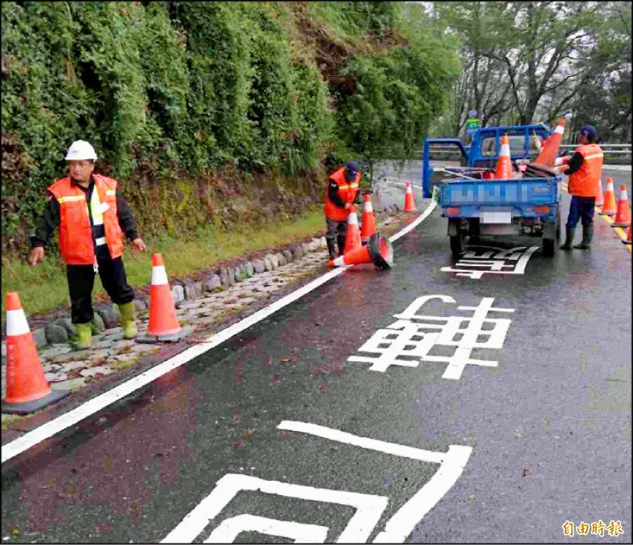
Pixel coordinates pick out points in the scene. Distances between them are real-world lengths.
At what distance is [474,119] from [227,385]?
272 centimetres

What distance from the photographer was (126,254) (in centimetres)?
853

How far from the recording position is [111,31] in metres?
7.35

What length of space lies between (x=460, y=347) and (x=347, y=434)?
6.23 ft

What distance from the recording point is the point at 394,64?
11.0m

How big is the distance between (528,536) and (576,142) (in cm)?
361

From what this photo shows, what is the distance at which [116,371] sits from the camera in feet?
17.4

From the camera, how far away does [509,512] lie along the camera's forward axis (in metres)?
3.11

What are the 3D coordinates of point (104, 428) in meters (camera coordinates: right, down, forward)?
(-1.36, 1.00, 4.23)

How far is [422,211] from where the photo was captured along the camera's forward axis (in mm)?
16188

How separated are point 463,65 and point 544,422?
8.01 feet

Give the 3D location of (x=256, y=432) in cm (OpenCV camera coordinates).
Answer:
(-37, 99, 413)

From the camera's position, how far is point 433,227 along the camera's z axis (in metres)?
13.3

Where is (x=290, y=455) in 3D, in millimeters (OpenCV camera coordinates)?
(-147, 1048, 3791)

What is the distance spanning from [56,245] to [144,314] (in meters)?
1.47

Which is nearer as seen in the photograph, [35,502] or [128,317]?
[35,502]

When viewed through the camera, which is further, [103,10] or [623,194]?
[623,194]

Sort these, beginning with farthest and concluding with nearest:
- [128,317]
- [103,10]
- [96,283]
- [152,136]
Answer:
[152,136]
[96,283]
[128,317]
[103,10]

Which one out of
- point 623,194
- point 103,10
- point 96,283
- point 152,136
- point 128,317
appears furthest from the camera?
point 623,194

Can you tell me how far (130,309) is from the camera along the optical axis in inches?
245

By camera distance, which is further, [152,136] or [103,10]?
[152,136]

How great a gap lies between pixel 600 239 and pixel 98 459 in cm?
956

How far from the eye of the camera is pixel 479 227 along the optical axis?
395 inches
